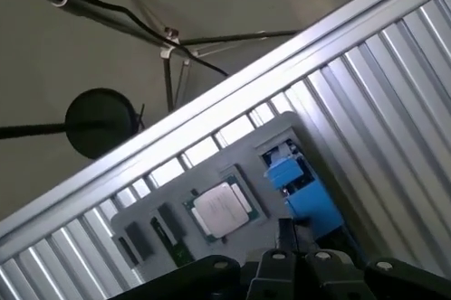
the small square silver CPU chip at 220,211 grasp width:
0.049m.
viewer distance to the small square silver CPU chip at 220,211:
0.325m.
